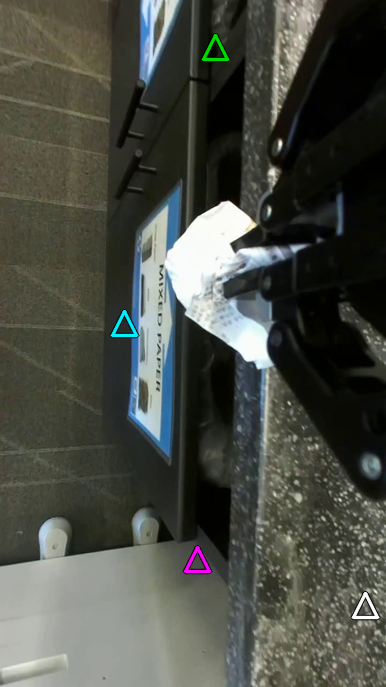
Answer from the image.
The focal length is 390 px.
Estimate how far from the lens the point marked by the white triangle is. Approximately 234 millimeters.
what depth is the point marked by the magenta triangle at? About 1004 millimeters.
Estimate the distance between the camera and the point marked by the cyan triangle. Its depth is about 669 millimeters.
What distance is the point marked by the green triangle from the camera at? I'd estimate 383 millimeters.
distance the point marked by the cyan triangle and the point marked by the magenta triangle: roughly 686 millimeters
